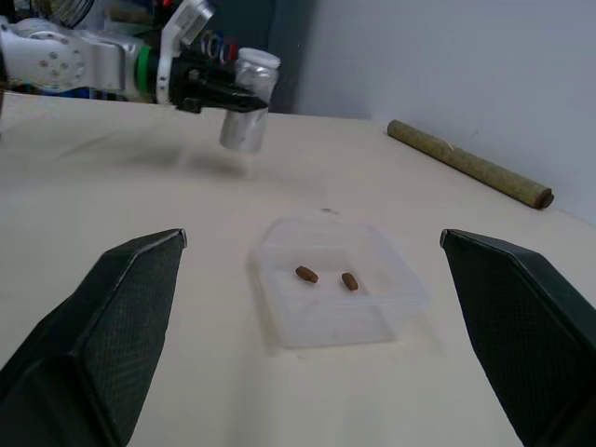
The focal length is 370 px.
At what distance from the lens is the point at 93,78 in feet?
1.174

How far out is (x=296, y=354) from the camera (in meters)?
0.252

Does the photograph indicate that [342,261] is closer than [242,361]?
No

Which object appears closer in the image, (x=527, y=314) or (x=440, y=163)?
(x=527, y=314)

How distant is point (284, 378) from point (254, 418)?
3.4 centimetres

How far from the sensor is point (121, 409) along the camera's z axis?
6.5 cm

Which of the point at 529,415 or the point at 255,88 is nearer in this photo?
the point at 529,415

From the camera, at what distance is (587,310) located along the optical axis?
0.061m

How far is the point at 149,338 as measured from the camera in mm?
76

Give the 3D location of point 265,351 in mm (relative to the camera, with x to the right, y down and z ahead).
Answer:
(-18, 89, 248)

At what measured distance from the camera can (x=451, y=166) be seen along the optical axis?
73.8cm

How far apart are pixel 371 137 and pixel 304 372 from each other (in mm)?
671

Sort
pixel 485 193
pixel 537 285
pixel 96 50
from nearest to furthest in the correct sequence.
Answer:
pixel 537 285, pixel 96 50, pixel 485 193

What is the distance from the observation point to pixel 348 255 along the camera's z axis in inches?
14.52

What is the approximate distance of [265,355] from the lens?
9.69 inches

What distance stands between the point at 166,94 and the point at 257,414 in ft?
1.041

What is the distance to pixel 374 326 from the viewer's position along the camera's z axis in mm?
288

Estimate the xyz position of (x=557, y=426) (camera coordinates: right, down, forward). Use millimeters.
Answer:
(44, 34, 60)

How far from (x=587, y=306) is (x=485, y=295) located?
20 mm

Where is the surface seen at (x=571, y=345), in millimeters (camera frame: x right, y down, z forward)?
(45, 20, 58)

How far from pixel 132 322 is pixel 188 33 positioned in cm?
37.7

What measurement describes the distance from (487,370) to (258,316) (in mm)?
212

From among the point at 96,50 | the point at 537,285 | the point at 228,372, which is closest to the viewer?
the point at 537,285
